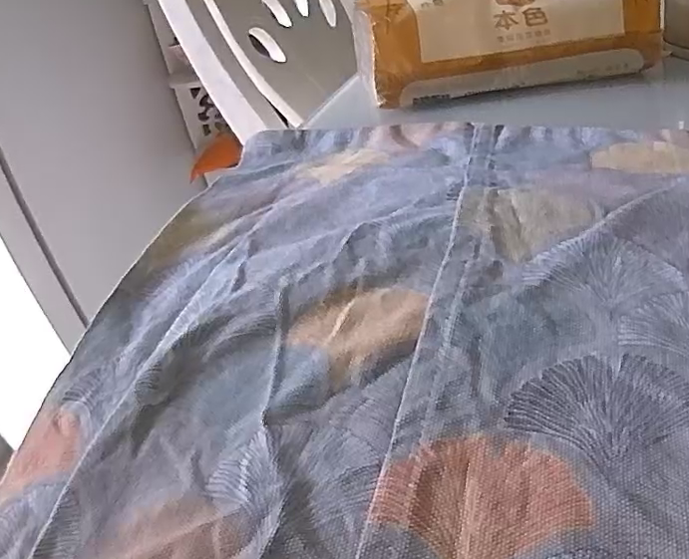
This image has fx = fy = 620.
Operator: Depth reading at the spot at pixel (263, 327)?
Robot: Estimated at 8.6 inches.
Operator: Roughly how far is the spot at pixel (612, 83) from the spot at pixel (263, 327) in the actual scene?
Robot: That's roughly 11.4 inches.
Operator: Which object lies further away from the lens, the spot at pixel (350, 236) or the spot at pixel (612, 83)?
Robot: The spot at pixel (612, 83) lies farther out.
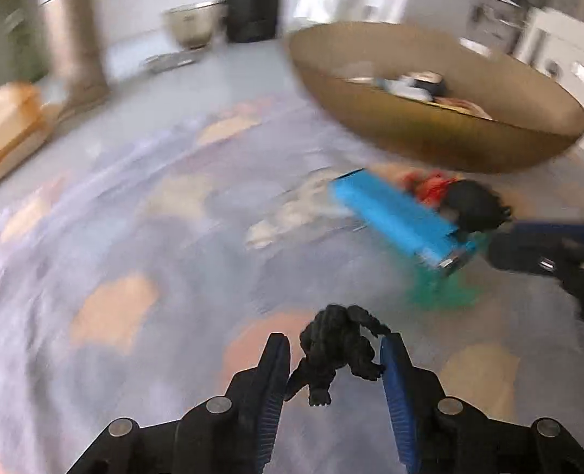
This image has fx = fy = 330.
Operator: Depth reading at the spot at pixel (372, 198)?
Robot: Estimated at 6.3 inches.
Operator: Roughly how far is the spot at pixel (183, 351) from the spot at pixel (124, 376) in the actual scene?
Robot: That's roughly 1.3 inches.
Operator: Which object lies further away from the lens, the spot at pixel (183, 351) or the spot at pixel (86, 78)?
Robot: The spot at pixel (86, 78) lies farther out.
